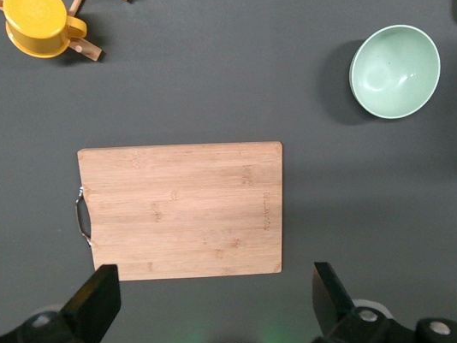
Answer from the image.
- In the picture, would the yellow cup be moved right or left to get to the mint-green bowl at (395, 66)?
[A] left
[B] right
- B
- Horizontally in the image, is the mint-green bowl at (395, 66) on the left or the right of the wooden cutting board at (185, 210)?
[A] right
[B] left
- A
- Toward the mint-green bowl at (395, 66) in the image: is the wooden cutting board at (185, 210) moved up or down?
[A] up
[B] down
- A
- Quick one: in the image, is the yellow cup down or up from the wooden cutting board at (185, 210)?
[A] down
[B] up
- B
- Is the wooden cutting board at (185, 210) less broad than 40 centimetres?
[A] No
[B] Yes
- B
